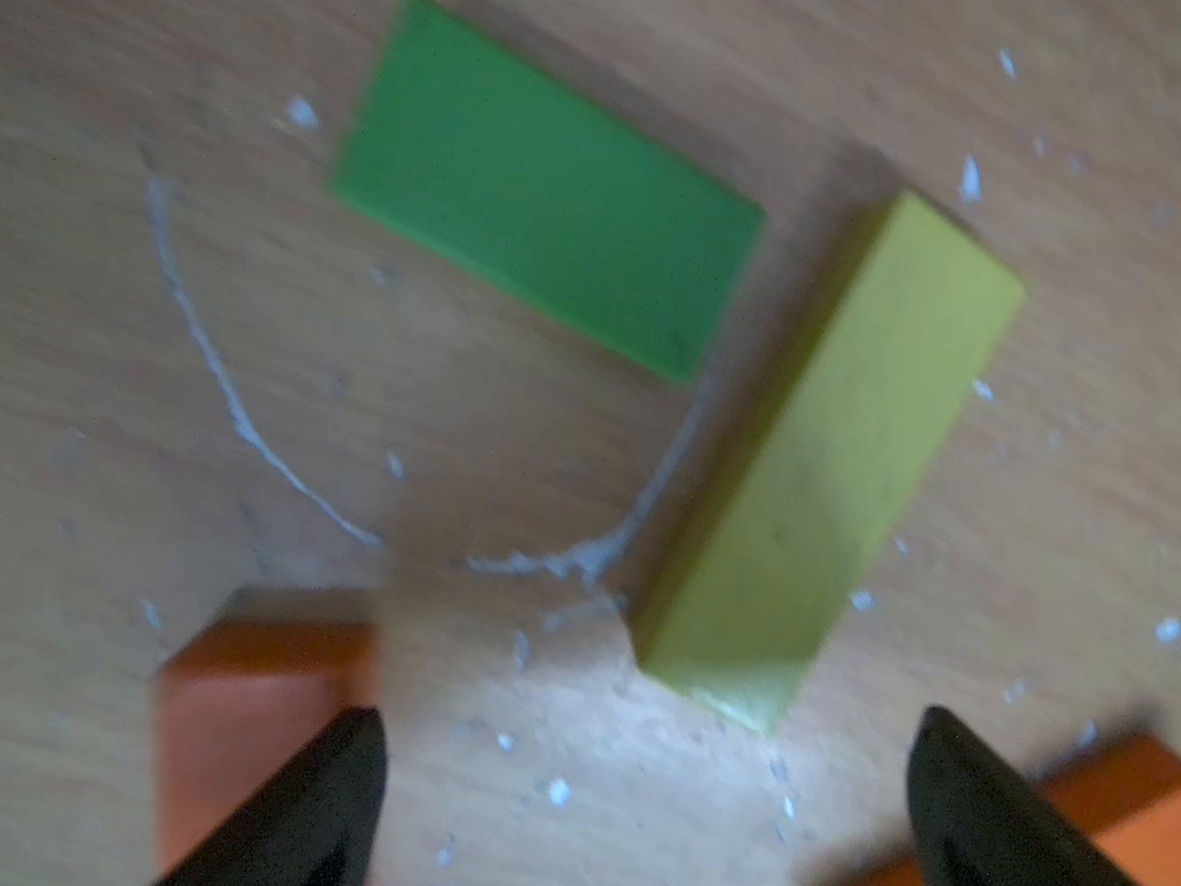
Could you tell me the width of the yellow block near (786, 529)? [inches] Around 1.2 in across.
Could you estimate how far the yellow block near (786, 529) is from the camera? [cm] Its depth is about 10.6 cm.
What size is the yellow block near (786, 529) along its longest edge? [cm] About 8.9 cm.
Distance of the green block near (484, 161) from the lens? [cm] 8.8 cm or so.
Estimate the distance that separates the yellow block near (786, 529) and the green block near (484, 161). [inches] About 3.0 in apart.
